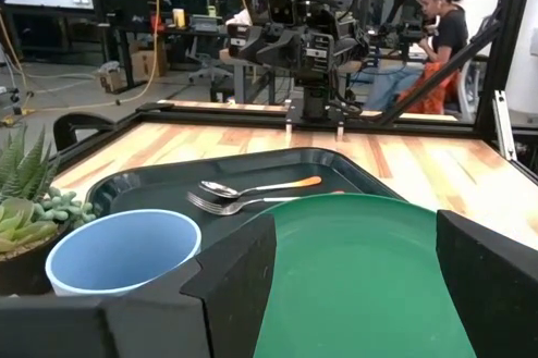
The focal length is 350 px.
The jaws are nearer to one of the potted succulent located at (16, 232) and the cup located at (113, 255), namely the cup.
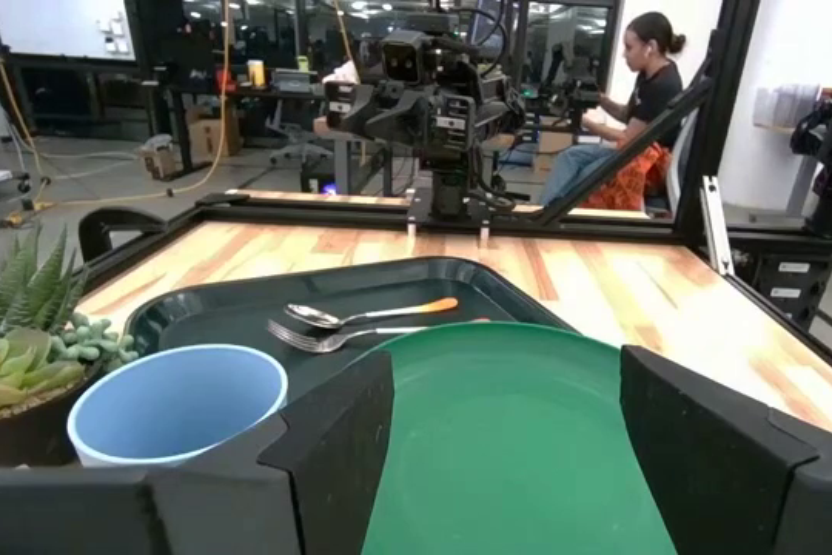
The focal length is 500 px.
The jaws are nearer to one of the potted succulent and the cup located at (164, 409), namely the cup.
